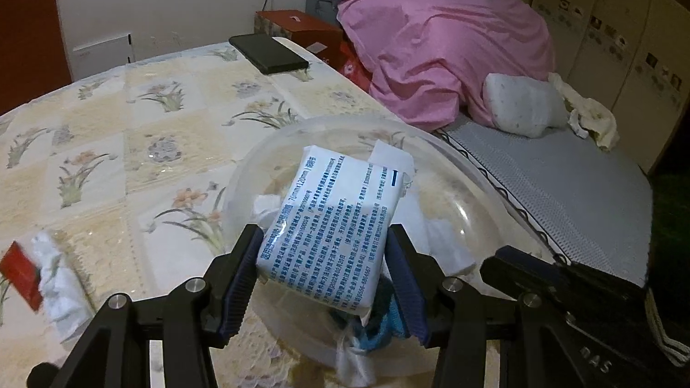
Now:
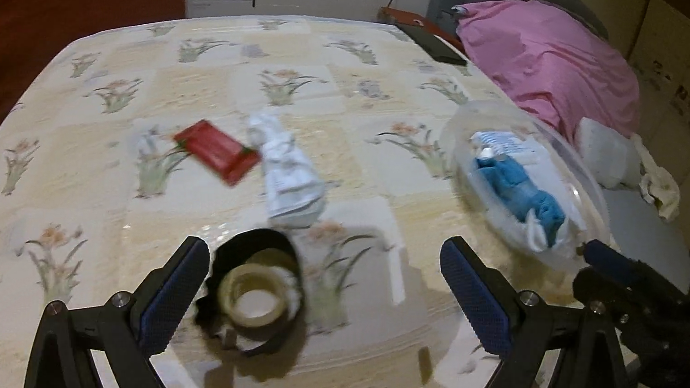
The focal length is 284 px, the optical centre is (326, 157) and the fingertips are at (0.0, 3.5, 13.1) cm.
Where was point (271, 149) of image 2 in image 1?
[43, 275]
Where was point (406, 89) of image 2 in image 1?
[208, 133]
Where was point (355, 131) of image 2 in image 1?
[132, 219]
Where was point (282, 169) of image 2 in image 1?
[48, 299]
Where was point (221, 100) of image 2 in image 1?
[30, 211]
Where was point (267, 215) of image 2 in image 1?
[61, 339]
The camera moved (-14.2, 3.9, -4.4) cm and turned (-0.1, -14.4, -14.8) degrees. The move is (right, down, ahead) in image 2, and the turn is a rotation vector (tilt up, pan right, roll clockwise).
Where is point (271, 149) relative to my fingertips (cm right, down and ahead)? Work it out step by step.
Same point in image 1: (43, 275)
Lens distortion: too large to triangulate
Depth: about 20.2 cm
Right of the camera = (x - centre x) * depth / focal length = (271 - 326) * 20.2 / 284 = -3.9 cm
Down from the camera = (y - centre y) * depth / focal length = (149 - 157) * 20.2 / 284 = -0.6 cm
Offset = (right, down, depth) - fingertips = (-3.9, -0.6, 20.2) - (0.0, 3.5, 13.1) = (-3.9, -4.1, 7.1) cm
If I closed now, would that point be between the fingertips? no
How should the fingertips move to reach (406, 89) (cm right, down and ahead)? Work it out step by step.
Same point in image 1: (208, 133)
Lens distortion: too large to triangulate
Depth: about 34.2 cm
Right of the camera: about 10.0 cm
Down from the camera: about -8.7 cm
Offset = (right, down, depth) - fingertips = (10.0, -8.7, 34.2) - (0.0, 3.5, 13.1) = (10.0, -12.2, 21.1) cm
If I closed now, would that point be between the fingertips? no
